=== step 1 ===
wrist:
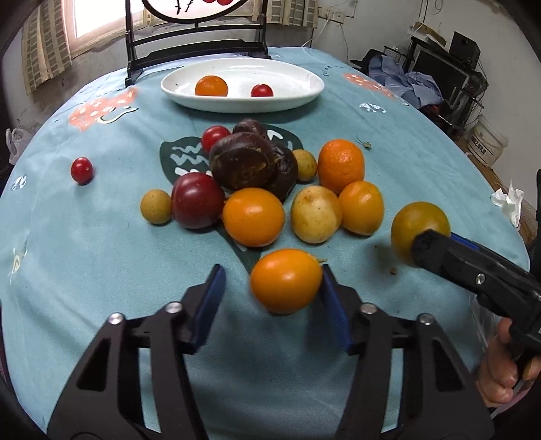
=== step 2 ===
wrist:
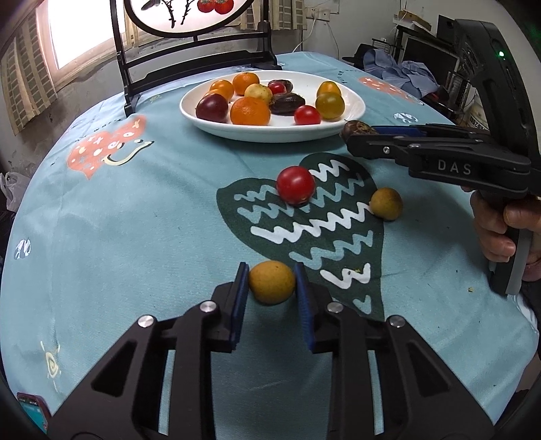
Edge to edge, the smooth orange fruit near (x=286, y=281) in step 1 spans 1.5 in.
